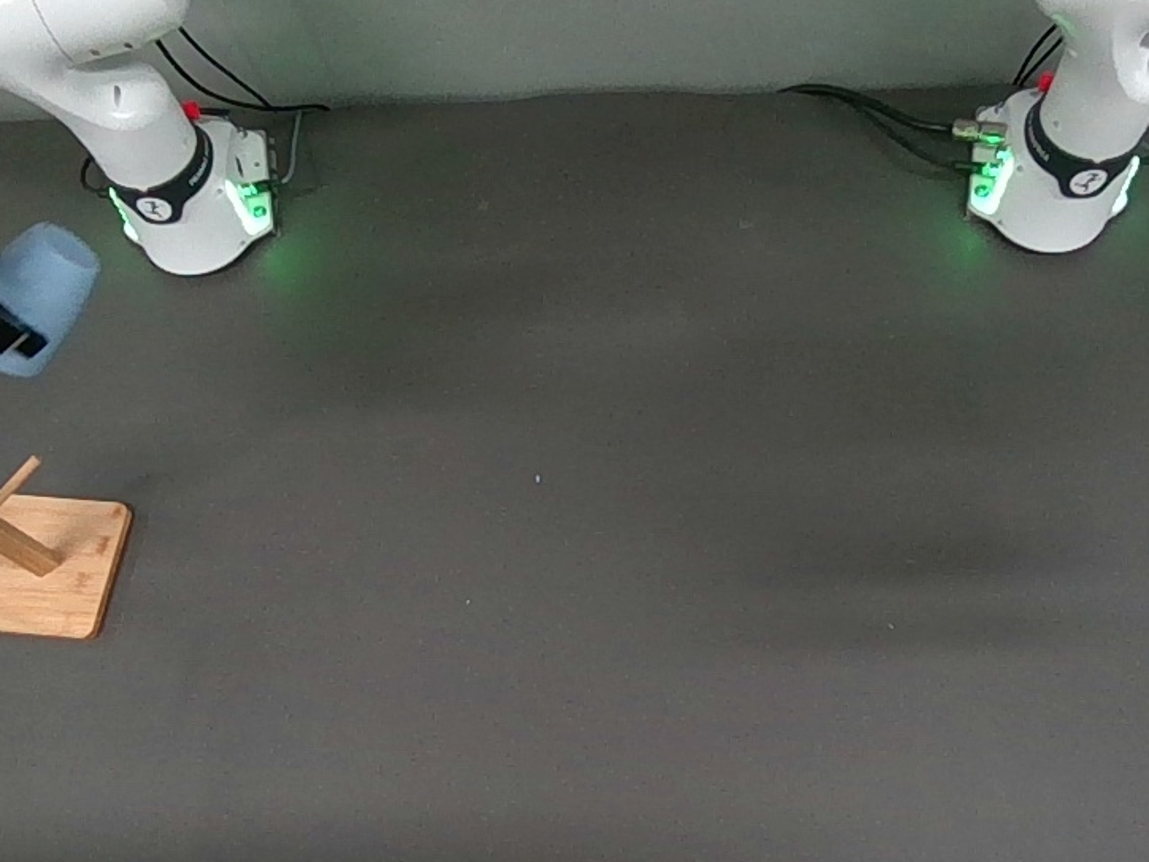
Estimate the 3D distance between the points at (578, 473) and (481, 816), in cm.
38.5
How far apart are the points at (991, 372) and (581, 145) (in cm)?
57.4
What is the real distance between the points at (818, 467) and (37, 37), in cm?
86.5
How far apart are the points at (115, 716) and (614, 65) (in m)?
0.98
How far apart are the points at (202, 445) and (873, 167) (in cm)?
87.6
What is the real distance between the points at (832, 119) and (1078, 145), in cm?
32.6
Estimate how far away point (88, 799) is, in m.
1.04
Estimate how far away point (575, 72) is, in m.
1.32
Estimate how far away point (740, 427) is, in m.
1.17
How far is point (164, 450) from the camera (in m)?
1.19
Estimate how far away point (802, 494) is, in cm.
113.1
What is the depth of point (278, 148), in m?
1.32
